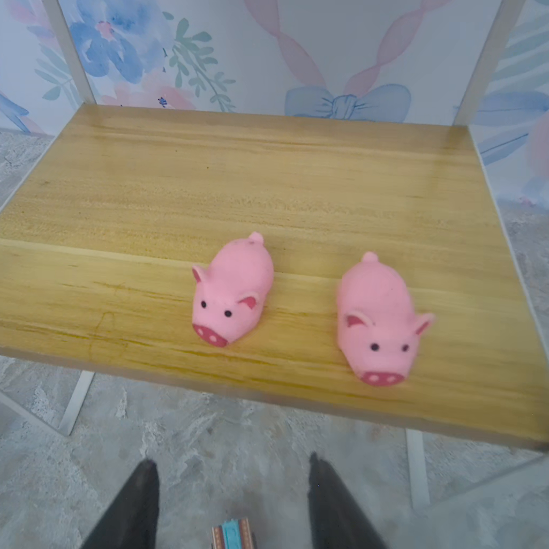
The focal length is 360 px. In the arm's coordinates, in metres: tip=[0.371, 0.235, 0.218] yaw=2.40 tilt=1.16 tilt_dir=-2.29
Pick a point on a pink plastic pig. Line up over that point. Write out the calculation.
Pink plastic pig: at (233, 282)
Going straight down, the gripper lands at: (243, 545)
Offset right in the picture: about 0.001 m
Offset up in the picture: about 0.073 m
Picture right, in the arm's axes = (cos(yaw), sin(yaw)) = (cos(2.40), sin(2.40)) = (-0.737, 0.675)
Picture up, in the arm's axes = (-sin(yaw), cos(yaw)) = (-0.675, -0.737)
Move = offset right * picture right + offset up * picture up = 0.001 * (-0.737, 0.675) + 0.073 * (-0.675, -0.737) = (-0.050, -0.053) m
New position = tip + move = (0.371, 0.235) + (-0.050, -0.053) = (0.321, 0.182) m
Distance to move = sqrt((-0.050)^2 + (-0.053)^2) = 0.073 m
Lined up to begin with (within 0.02 m)? 0.073 >= 0.02, so no
